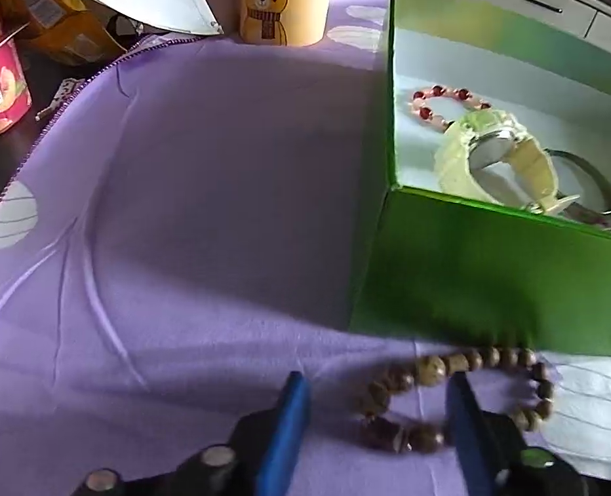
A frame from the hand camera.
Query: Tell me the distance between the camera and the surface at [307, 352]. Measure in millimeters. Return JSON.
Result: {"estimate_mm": 137}
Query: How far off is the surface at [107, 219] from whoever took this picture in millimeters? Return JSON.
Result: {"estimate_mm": 169}
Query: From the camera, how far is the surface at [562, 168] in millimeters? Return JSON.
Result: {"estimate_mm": 215}
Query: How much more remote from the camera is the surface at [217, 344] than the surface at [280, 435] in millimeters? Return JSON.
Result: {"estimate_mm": 51}
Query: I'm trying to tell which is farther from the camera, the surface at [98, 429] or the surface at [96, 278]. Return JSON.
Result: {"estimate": "surface at [96, 278]"}
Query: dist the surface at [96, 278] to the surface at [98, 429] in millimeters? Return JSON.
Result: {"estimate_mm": 62}
